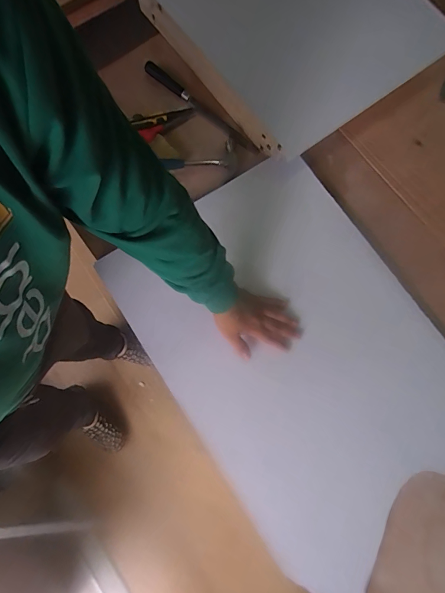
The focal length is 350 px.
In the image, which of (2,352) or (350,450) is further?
(350,450)

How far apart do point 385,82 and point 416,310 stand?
942mm

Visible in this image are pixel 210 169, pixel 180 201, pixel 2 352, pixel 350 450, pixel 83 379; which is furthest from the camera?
pixel 83 379

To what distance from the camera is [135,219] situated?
37.6 centimetres

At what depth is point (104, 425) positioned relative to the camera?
115.6 cm

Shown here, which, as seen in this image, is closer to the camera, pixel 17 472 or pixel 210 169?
pixel 210 169

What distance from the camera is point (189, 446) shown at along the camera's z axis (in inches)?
47.98

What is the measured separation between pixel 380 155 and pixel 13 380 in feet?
2.634

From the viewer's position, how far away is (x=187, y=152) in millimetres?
803

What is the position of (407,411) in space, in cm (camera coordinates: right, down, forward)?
(34.4, 21.5, 66.0)

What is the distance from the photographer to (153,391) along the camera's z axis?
48.96 inches

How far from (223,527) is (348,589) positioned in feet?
2.163

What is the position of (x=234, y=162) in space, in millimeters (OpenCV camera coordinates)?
(25, -292, 779)

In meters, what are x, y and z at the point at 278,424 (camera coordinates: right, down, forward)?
(0.115, 0.268, 0.734)

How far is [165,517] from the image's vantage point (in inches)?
45.27

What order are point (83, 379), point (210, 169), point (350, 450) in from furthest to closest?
1. point (83, 379)
2. point (210, 169)
3. point (350, 450)

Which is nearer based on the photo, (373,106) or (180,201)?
(180,201)

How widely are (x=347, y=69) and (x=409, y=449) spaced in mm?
1271

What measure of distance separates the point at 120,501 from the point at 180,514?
204 millimetres

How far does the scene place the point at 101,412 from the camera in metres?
1.198

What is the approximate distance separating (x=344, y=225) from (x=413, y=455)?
0.459 meters

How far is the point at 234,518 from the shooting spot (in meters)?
1.165

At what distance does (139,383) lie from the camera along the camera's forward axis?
1.245 meters
